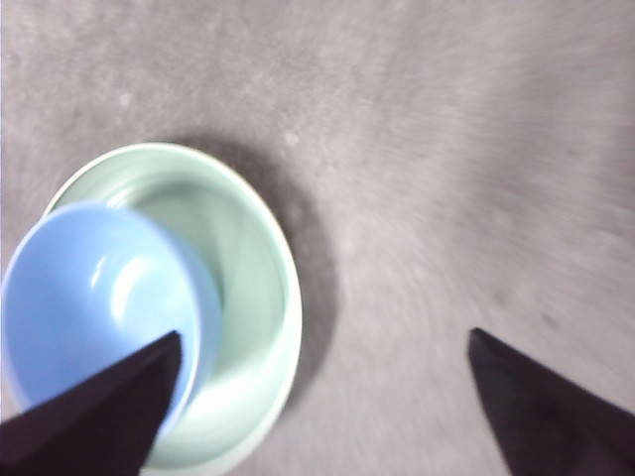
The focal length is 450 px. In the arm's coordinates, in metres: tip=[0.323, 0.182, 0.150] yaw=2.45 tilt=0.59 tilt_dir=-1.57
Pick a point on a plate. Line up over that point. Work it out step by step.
Plate: at (253, 258)
Where the gripper would land: (417, 309)
Offset right in the image ~ -0.093 m
Offset up in the image ~ 0.027 m
Image right, in the arm's axes = (cos(yaw), sin(yaw)) = (cos(2.45), sin(2.45)) = (-0.770, 0.638)
Image up, in the arm's axes = (-sin(yaw), cos(yaw)) = (-0.638, -0.770)
Move = offset right * image right + offset up * image up = -0.093 * (-0.770, 0.638) + 0.027 * (-0.638, -0.770) = (0.054, -0.080) m
Goal = tip + move = (0.323, 0.182) + (0.054, -0.080) = (0.377, 0.102) m
Distance to move = sqrt(0.054**2 + (-0.080)**2) = 0.097 m
Already lined up (within 0.02 m)? 0.097 >= 0.02, so no
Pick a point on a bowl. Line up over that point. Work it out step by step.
Bowl: at (100, 298)
Where the gripper would land: (417, 309)
Offset right in the image ~ -0.196 m
Offset up in the image ~ 0.000 m
Image right, in the arm's axes = (cos(yaw), sin(yaw)) = (cos(2.45), sin(2.45)) = (-0.770, 0.638)
Image up, in the arm's axes = (-sin(yaw), cos(yaw)) = (-0.638, -0.770)
Move = offset right * image right + offset up * image up = -0.196 * (-0.770, 0.638) + 0.000 * (-0.638, -0.770) = (0.151, -0.125) m
Goal = tip + move = (0.323, 0.182) + (0.151, -0.125) = (0.474, 0.057) m
Distance to move = sqrt(0.151**2 + (-0.125)**2) = 0.196 m
Already lined up (within 0.02 m)? 0.196 >= 0.02, so no
